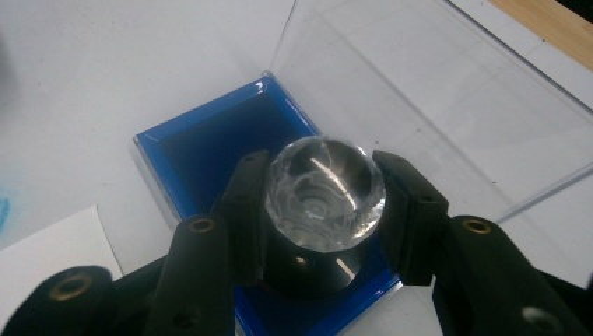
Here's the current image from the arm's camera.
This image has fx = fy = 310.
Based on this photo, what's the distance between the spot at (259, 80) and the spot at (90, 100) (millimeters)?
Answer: About 105 mm.
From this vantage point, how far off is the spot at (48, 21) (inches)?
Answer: The depth is 8.3 in.
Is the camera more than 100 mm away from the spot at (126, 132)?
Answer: Yes
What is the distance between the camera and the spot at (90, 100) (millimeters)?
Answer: It's 186 mm away.
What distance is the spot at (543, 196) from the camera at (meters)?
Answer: Roughly 0.179 m.
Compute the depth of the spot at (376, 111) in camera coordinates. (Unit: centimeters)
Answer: Looks like 19.9 cm.
